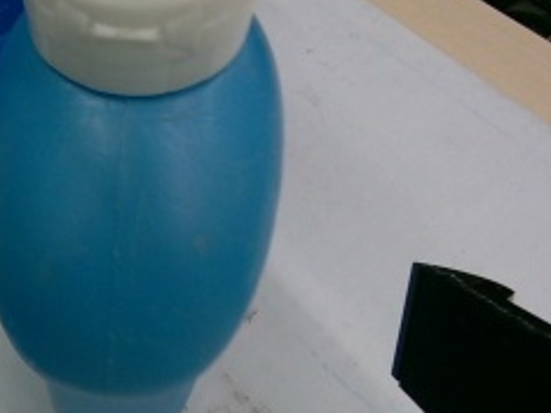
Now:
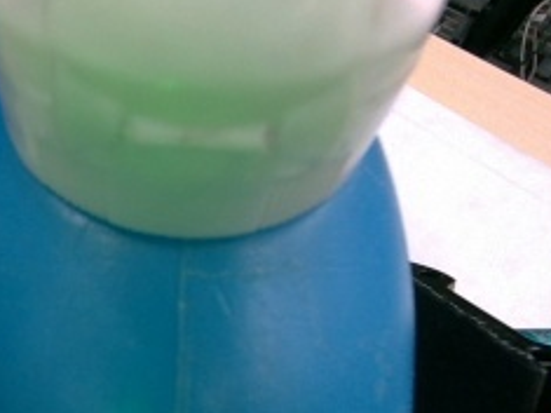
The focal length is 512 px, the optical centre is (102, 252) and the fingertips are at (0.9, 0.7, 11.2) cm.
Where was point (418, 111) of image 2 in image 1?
[412, 54]
